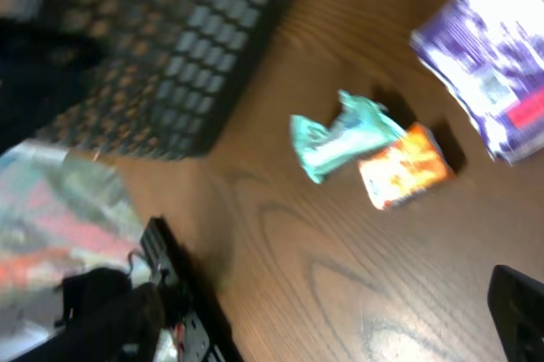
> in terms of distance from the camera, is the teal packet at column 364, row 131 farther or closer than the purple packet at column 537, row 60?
farther
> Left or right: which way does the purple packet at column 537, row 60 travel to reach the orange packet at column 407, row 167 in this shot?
left
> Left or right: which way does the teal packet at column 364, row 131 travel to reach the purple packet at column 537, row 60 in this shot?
right
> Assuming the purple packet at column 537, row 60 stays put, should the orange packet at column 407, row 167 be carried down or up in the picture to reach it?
up
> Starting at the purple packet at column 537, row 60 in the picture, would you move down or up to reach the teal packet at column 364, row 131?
down
